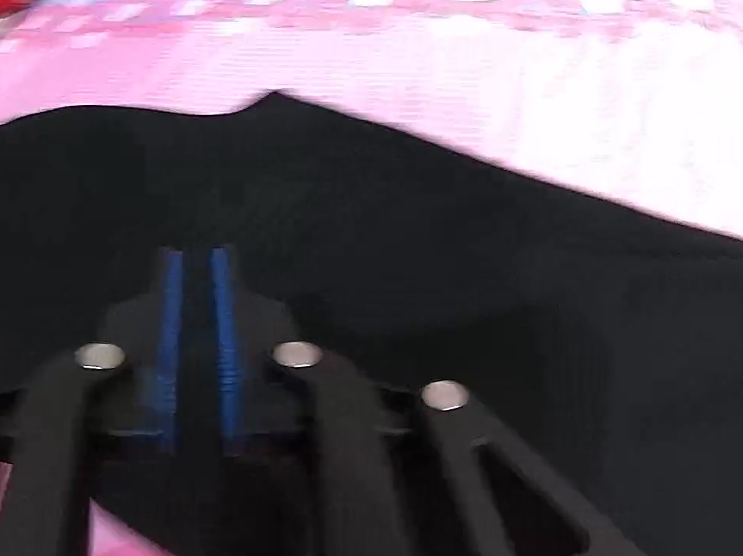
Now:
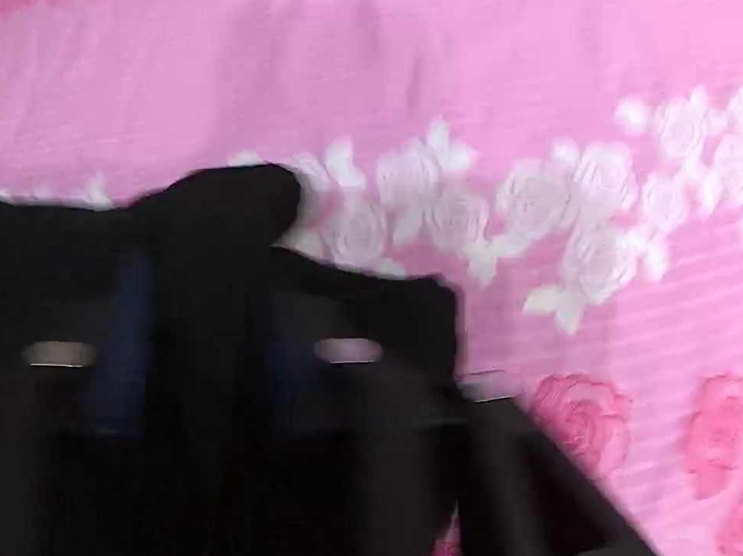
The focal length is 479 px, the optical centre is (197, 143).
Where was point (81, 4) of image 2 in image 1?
[405, 49]
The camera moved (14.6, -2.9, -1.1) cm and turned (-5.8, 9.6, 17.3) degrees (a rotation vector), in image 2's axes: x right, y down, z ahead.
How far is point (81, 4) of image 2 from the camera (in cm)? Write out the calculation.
Match in image 1: (405, 49)
Lens distortion: too large to triangulate
Estimated depth: about 32.6 cm
